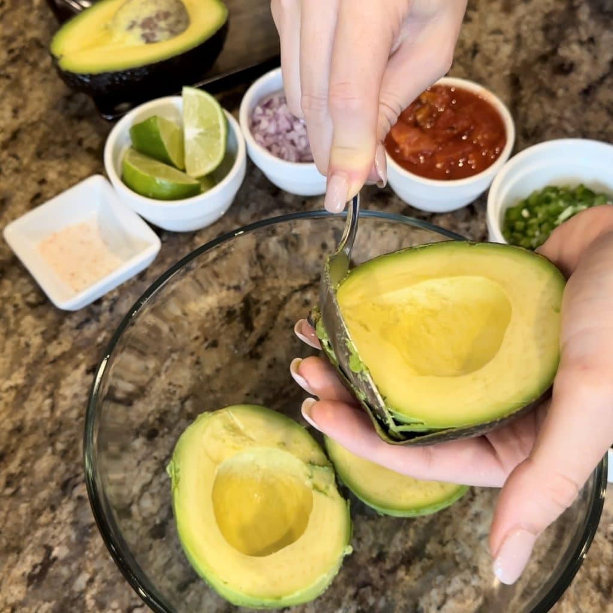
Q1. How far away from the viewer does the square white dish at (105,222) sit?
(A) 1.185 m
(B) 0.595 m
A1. B

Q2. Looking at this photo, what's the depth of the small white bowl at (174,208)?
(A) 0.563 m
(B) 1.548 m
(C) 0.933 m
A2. A

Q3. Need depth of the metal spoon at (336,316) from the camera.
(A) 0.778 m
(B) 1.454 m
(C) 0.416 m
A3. C

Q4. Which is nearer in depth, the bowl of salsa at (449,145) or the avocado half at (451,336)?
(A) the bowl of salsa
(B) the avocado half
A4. B

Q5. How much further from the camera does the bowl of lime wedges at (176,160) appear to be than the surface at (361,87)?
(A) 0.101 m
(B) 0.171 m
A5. B

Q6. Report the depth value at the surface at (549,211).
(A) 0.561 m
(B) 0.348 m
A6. A

